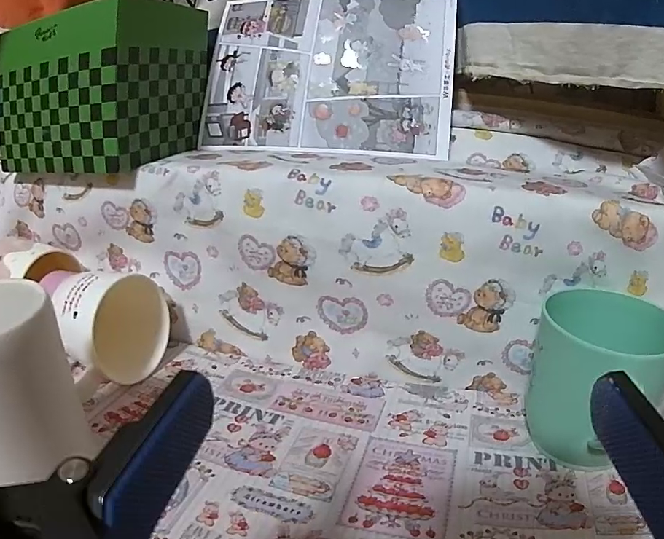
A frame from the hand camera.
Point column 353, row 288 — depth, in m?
approximately 0.297 metres
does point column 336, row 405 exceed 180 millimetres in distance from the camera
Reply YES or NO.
YES
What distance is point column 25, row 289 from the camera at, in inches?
approximately 7.2 inches
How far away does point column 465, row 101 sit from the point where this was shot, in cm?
approximately 35.2 centimetres
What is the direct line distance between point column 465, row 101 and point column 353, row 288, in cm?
approximately 19.2 centimetres
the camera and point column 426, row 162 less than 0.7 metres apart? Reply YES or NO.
YES
